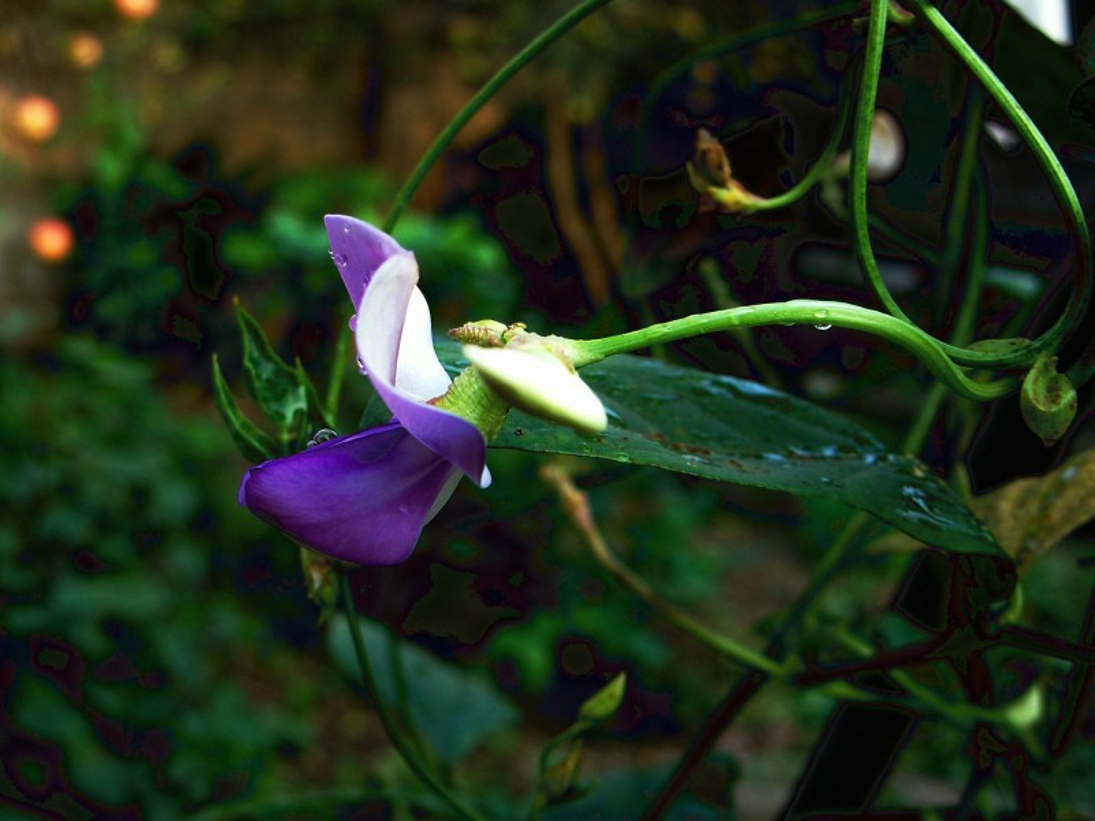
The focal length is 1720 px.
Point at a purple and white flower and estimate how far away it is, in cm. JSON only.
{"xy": [393, 454], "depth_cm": 23.1}
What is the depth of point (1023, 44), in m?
0.336
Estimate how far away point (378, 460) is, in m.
0.232
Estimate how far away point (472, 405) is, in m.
0.228
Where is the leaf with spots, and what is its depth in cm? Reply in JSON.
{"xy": [753, 445], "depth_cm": 28.2}
